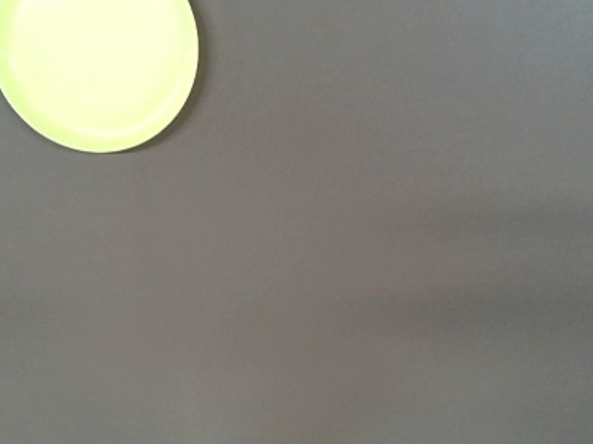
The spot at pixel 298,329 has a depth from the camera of 628 mm.
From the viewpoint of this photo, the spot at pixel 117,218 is 588 mm away.
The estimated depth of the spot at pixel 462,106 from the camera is 578 mm.
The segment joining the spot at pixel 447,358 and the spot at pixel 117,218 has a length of 368 mm.
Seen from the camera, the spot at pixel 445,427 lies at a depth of 667 mm.
